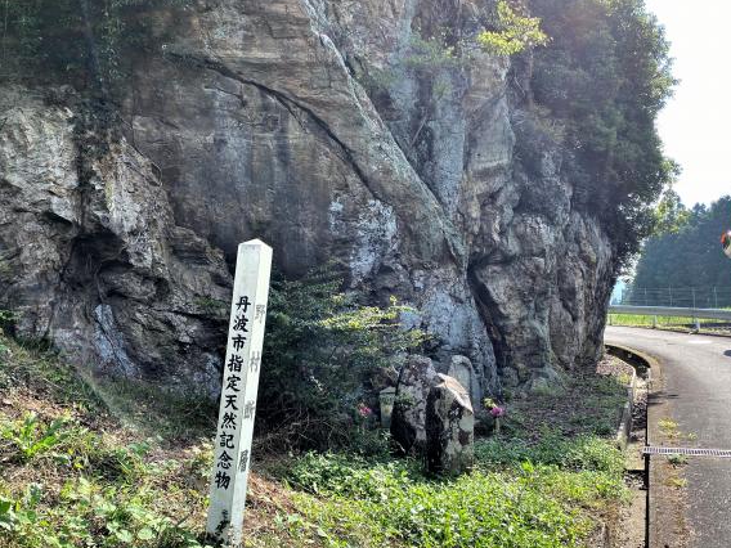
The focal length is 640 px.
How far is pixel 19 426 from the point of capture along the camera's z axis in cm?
511

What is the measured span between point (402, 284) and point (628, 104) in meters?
11.7

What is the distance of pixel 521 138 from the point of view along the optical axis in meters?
16.7

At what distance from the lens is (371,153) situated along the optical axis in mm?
10533

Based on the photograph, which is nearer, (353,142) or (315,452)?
(315,452)

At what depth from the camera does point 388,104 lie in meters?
12.5

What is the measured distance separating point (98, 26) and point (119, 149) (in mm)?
1739

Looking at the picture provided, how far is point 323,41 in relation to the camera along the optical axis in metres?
10.1

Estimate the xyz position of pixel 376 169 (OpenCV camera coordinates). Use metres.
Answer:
(0.18, -1.73, 10.59)

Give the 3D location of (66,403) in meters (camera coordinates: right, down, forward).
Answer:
(-2.90, 1.25, 6.15)

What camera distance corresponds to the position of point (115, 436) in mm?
5944

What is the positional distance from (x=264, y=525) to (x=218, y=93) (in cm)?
675

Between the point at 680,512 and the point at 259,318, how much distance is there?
609 centimetres

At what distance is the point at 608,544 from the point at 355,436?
9.93ft

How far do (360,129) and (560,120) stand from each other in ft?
30.9

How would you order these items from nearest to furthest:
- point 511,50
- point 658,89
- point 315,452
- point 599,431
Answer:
point 315,452 → point 599,431 → point 511,50 → point 658,89

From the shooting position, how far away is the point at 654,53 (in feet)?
64.2

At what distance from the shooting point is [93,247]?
27.6 feet

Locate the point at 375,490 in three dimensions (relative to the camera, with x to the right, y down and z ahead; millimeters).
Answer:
(95, 2204, 6552)

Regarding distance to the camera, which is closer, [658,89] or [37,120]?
[37,120]

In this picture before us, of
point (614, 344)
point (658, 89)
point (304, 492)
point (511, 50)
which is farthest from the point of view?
point (614, 344)

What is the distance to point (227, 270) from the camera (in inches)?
379
